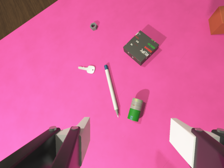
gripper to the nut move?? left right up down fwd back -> Left 7.5 centimeters, up 19.4 centimeters, forward 27.7 centimeters.
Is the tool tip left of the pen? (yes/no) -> No.
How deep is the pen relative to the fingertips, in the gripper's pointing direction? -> 20.0 centimeters.
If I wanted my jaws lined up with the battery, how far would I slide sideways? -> Right 3.6 centimeters.
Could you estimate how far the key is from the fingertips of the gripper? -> 25.8 centimeters.
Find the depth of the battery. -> 27.2 centimeters.
